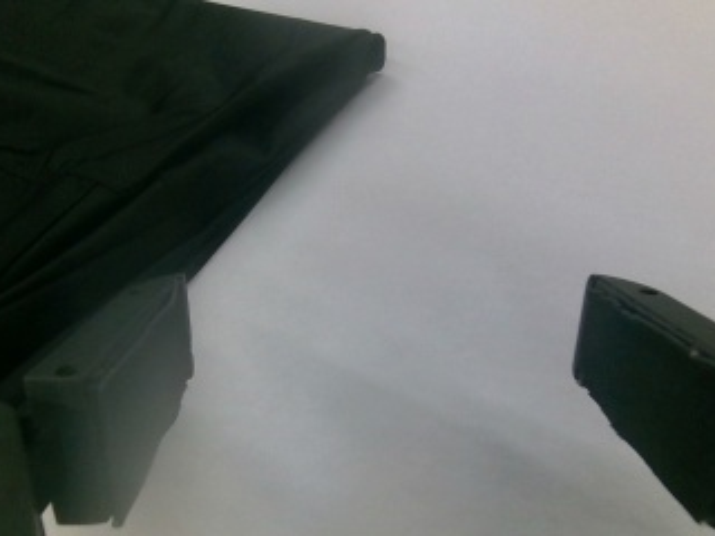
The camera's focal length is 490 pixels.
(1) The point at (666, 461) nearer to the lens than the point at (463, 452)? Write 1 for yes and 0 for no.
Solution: 1
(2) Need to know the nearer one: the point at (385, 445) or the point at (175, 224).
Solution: point at (385, 445)
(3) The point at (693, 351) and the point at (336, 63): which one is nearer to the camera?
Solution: point at (693, 351)
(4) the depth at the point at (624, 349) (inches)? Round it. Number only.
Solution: 3
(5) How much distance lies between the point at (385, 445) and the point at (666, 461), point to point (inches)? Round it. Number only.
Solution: 3
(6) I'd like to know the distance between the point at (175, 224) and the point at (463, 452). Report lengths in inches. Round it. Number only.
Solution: 5
